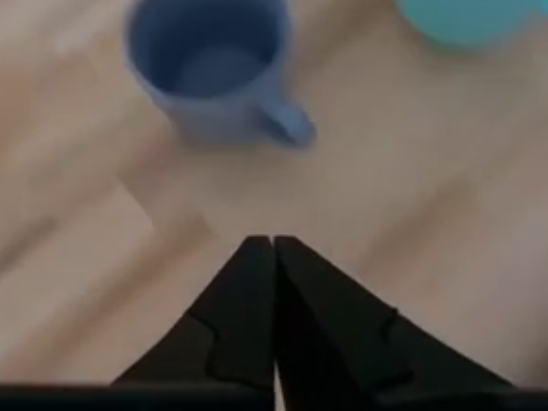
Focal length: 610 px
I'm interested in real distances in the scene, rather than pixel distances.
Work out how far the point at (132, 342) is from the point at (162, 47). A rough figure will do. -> 180mm
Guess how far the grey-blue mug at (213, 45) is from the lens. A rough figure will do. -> 393mm
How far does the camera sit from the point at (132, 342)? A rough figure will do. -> 373mm
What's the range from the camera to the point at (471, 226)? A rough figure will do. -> 383mm
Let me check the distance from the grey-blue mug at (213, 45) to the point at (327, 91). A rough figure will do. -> 81mm
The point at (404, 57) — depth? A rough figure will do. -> 404mm
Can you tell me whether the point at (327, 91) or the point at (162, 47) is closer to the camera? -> The point at (162, 47)
